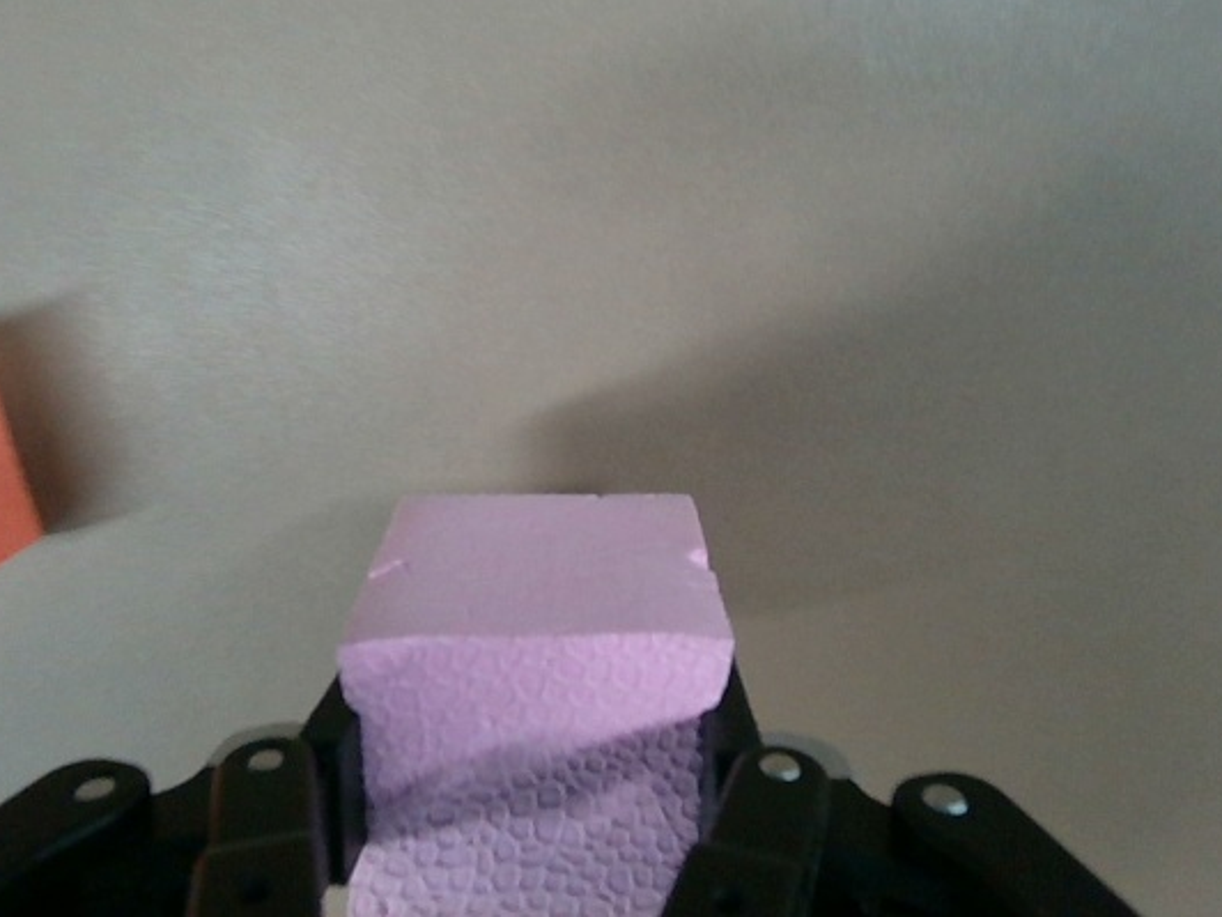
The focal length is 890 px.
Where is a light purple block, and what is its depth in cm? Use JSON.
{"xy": [534, 658], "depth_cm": 13.0}
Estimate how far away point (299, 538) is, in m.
0.242
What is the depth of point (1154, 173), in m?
0.220
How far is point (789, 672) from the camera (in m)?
0.250
